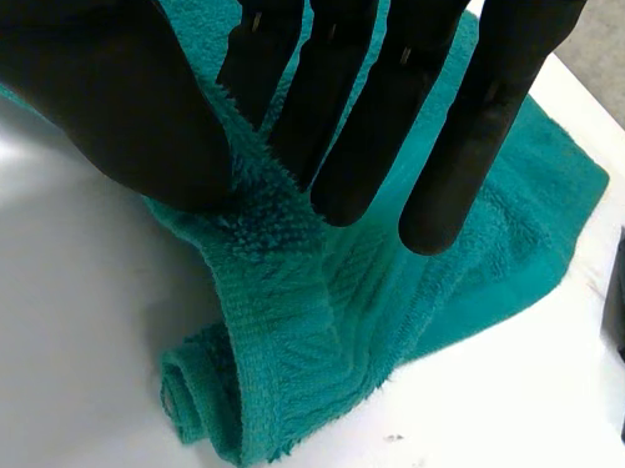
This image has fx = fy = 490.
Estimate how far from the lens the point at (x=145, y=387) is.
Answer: Approx. 0.112 m
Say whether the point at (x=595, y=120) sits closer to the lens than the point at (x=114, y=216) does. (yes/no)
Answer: No
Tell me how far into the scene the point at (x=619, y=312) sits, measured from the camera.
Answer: Approx. 0.288 m
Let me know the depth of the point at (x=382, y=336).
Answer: Approx. 0.158 m
